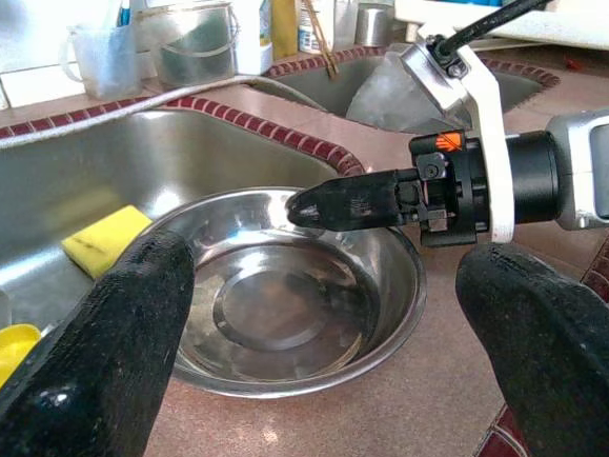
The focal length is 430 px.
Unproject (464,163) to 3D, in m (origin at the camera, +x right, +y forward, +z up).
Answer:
(0.080, 0.213, 0.032)

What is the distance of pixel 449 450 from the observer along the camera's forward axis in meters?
0.162

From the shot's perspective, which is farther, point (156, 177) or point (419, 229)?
point (156, 177)

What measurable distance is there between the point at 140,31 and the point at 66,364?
52.6cm

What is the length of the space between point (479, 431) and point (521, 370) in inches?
4.36

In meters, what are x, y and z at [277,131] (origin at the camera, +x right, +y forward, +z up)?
(-0.029, 0.441, 0.102)

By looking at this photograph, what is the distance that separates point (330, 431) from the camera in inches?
6.56

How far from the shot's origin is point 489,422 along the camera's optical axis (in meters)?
0.172

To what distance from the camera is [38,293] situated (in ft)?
1.463

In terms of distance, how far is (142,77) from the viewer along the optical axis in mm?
533

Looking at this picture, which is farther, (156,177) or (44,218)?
(156,177)

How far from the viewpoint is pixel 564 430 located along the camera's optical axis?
6.7 cm

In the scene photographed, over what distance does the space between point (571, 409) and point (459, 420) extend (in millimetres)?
120

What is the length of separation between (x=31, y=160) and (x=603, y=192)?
0.488 meters

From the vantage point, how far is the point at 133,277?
3.01 inches

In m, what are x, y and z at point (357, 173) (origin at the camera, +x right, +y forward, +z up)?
(0.044, 0.362, 0.047)

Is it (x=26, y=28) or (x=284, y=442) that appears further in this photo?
(x=26, y=28)

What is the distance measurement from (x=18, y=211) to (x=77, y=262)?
0.080m

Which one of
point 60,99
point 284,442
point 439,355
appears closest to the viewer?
point 284,442

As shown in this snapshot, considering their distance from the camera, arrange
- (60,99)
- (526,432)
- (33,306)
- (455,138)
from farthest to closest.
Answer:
(60,99) > (33,306) > (455,138) > (526,432)

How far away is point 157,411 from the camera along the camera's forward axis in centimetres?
7.8

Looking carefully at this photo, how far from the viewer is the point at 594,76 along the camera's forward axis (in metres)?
0.621
